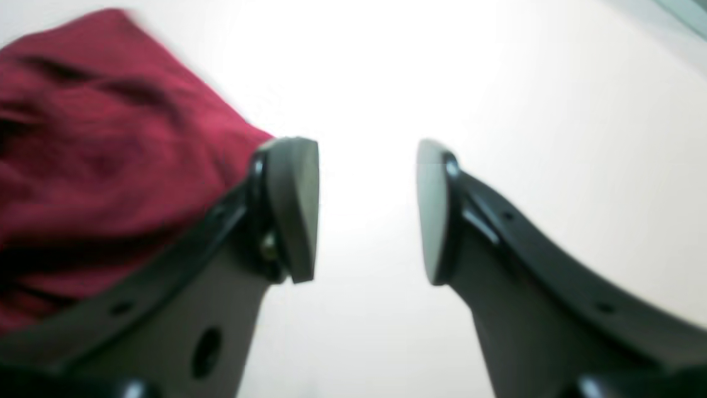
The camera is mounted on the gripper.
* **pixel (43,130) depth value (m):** 0.21
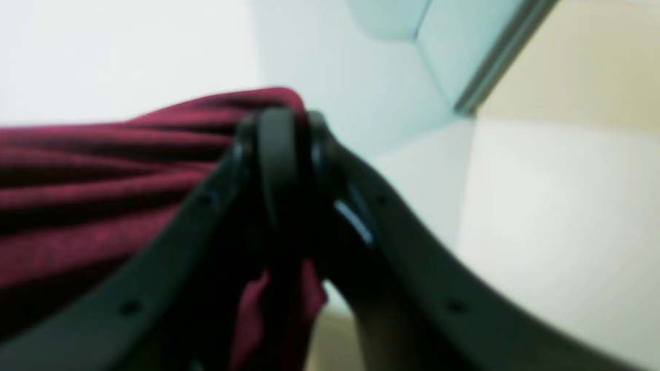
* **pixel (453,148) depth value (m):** 0.34
